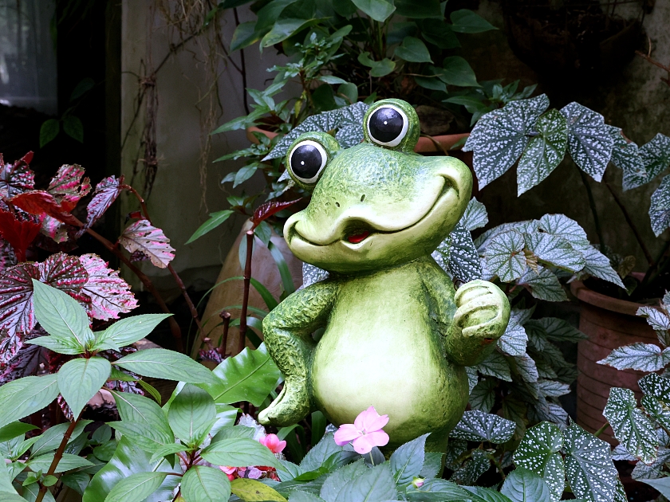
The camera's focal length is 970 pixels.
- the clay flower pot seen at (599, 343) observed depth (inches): 55.4
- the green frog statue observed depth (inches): 34.8
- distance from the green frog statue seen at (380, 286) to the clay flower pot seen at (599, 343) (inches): 25.7
